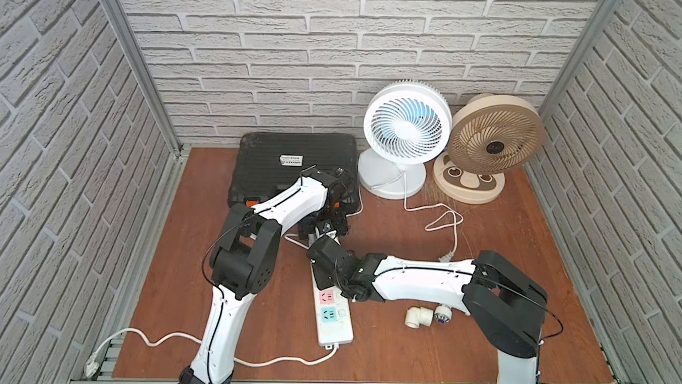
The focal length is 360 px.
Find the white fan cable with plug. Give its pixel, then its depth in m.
(448, 256), 0.937 m
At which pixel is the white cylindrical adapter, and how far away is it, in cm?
(415, 317), 84.7 cm
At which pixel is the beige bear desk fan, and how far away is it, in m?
(491, 137), 0.923 m
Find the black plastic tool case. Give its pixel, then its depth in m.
(262, 163), 1.081 m
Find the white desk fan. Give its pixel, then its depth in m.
(404, 131), 0.934 m
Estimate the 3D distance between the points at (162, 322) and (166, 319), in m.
0.01
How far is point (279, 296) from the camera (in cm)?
90.8
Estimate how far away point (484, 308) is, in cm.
47.2
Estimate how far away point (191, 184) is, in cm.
113.4
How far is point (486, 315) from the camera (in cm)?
47.7
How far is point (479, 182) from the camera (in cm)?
110.8
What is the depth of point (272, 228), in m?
0.58
